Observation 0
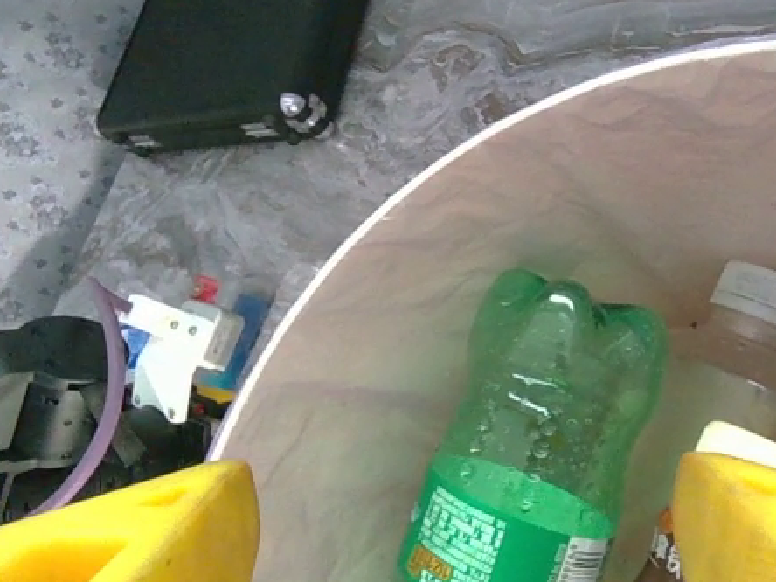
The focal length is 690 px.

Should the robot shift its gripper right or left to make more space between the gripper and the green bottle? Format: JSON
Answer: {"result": "left"}
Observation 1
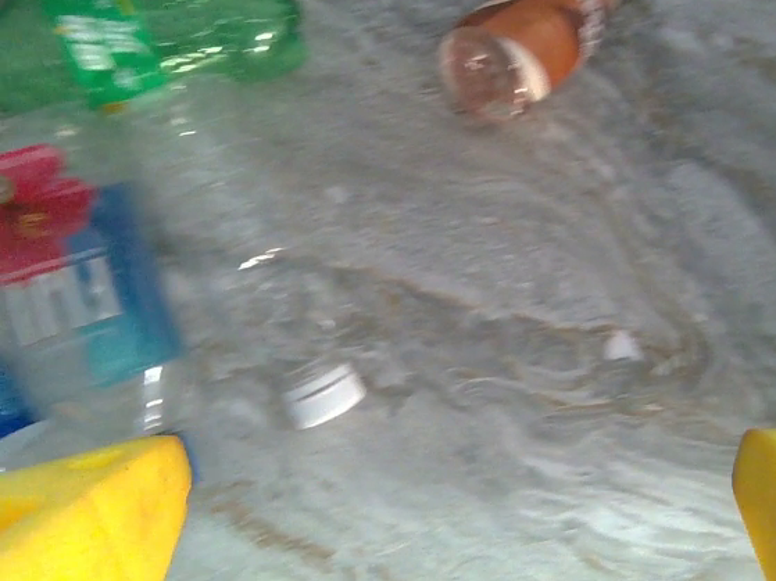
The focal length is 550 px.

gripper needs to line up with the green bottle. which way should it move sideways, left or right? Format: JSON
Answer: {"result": "left"}
